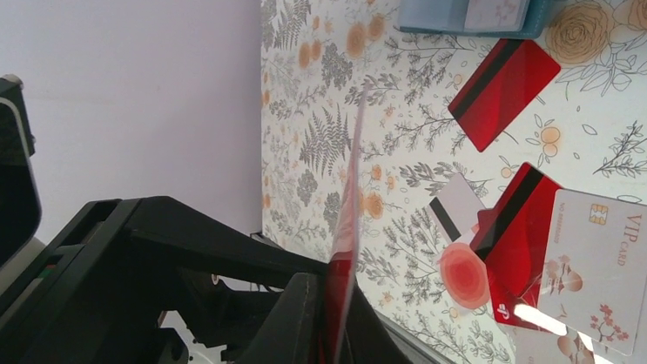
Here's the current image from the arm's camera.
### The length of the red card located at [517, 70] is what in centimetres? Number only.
8.3

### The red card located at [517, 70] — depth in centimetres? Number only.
27.0

